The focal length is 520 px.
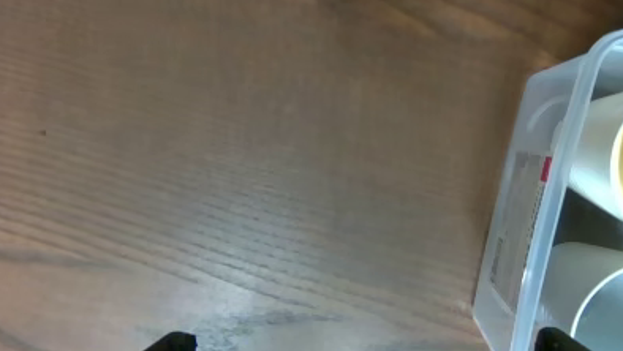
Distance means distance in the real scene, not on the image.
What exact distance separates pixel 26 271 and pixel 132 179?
0.09 m

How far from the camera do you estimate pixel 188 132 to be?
0.31m

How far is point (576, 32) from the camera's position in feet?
0.99

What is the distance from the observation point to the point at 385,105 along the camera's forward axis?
31.0 cm

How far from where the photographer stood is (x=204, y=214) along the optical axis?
1.048 ft

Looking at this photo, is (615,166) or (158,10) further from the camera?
(158,10)

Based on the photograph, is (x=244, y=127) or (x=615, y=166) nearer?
(x=615, y=166)

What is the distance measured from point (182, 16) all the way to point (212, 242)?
5.34 inches

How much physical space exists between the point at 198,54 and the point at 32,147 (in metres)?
0.11

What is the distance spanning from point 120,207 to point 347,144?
0.465 feet

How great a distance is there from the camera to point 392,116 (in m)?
0.31

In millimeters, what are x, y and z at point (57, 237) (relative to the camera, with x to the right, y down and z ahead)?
(-152, 38, 323)

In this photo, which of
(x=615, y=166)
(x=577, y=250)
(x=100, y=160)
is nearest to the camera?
(x=615, y=166)

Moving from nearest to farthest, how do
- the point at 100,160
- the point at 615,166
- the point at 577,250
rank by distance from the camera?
the point at 615,166, the point at 577,250, the point at 100,160

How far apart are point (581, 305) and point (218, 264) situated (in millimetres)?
205

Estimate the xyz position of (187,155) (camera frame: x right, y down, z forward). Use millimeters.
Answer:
(-74, -12, 316)

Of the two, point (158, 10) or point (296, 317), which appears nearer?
point (158, 10)

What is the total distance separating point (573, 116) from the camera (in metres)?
0.21

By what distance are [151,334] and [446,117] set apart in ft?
0.75

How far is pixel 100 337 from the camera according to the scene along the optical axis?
12.98 inches

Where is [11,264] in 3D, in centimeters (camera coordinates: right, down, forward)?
(-18.0, 5.4, 32.5)

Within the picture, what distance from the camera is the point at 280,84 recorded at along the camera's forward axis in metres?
0.31

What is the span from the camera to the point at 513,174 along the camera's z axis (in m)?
0.30
